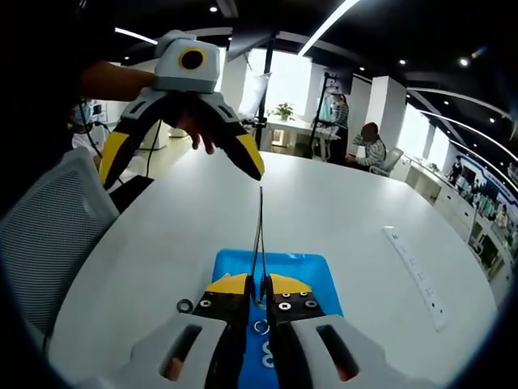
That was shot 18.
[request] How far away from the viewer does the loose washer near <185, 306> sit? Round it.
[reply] 0.15 m.
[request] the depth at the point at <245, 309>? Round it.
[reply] 0.07 m.
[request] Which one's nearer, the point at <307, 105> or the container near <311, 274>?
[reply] The container near <311, 274>.
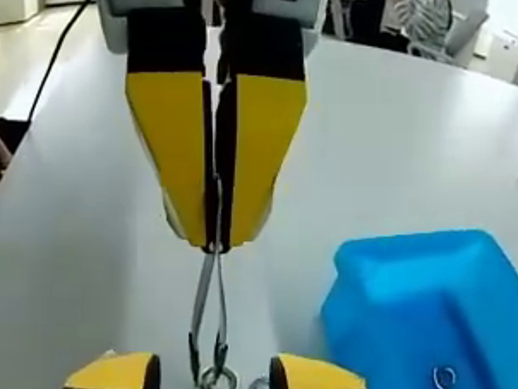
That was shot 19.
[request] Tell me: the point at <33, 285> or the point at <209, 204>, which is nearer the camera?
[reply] The point at <209, 204>.
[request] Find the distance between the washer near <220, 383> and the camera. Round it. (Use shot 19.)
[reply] 0.16 m.
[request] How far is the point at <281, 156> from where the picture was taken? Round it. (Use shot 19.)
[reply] 0.09 m.
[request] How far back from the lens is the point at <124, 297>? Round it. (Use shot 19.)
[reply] 0.19 m.
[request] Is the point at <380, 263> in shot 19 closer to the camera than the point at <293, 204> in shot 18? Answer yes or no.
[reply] Yes.
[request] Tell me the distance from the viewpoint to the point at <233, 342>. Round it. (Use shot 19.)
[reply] 0.18 m.
